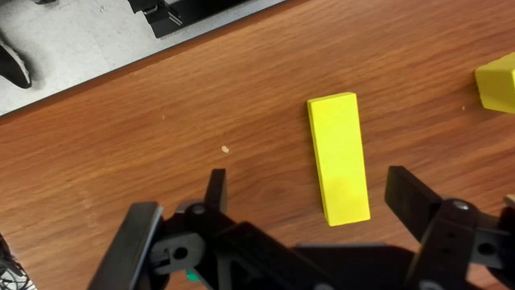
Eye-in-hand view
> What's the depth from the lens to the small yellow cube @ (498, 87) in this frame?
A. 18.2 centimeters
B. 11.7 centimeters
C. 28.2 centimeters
A. 18.2 centimeters
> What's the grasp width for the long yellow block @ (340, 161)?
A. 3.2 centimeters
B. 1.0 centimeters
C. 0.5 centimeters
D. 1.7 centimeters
A. 3.2 centimeters
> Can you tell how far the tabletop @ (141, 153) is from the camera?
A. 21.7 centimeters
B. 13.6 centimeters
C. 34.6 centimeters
A. 21.7 centimeters
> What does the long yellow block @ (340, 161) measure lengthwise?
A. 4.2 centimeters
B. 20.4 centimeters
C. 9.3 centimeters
C. 9.3 centimeters
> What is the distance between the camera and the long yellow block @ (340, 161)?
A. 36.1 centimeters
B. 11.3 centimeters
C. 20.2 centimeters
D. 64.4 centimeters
C. 20.2 centimeters
